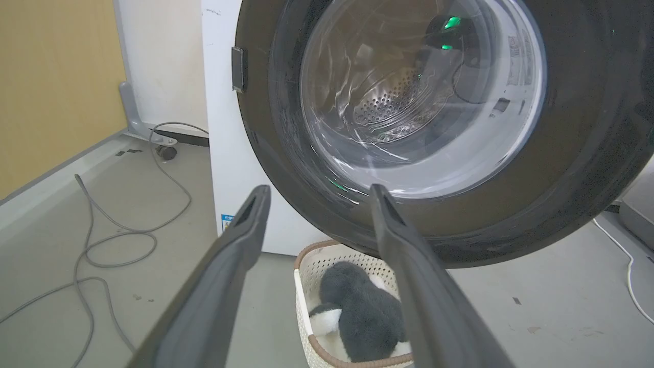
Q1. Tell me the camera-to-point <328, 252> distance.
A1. About 55.5 cm

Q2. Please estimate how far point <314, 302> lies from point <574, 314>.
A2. About 75.4 cm

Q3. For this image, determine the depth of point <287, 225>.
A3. About 58.7 cm

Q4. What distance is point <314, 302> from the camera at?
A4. About 54.6 cm

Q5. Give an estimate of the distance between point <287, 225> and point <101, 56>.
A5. About 84.0 cm

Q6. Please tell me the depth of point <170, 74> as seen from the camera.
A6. About 92.4 cm

